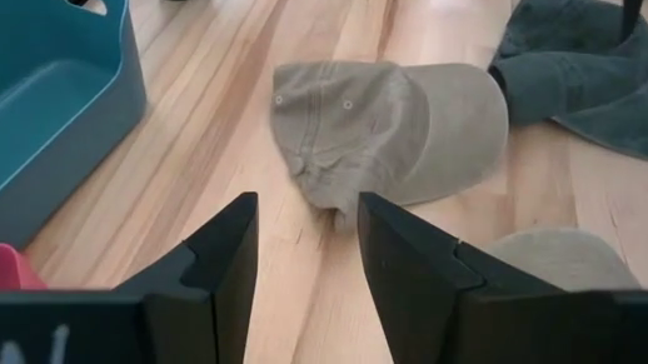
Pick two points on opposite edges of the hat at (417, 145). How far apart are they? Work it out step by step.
True span: about 19.7 cm
Edge pixels: (277, 145), (504, 145)
Span in the image = 504 - 277 = 227 px
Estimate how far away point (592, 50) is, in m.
0.400
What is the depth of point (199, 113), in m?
0.406
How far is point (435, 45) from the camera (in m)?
0.455
